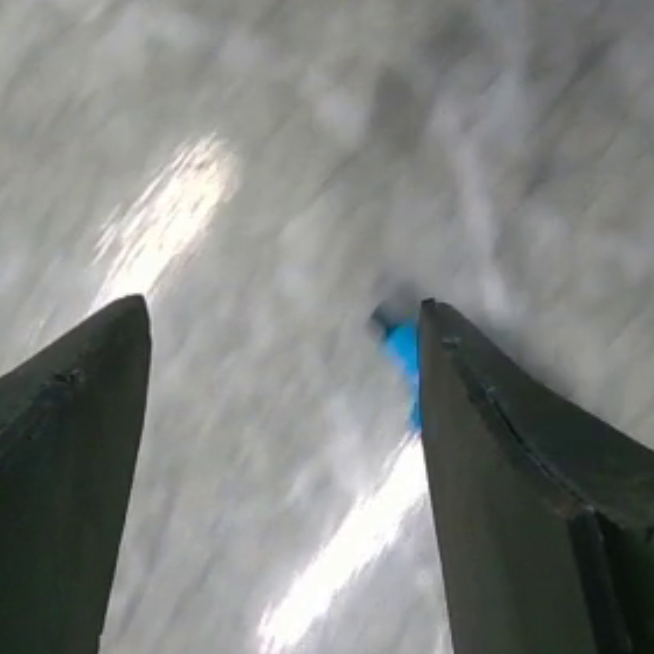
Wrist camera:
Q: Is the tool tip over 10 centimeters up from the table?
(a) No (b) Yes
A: a
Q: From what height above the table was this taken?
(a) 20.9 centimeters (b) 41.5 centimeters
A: a
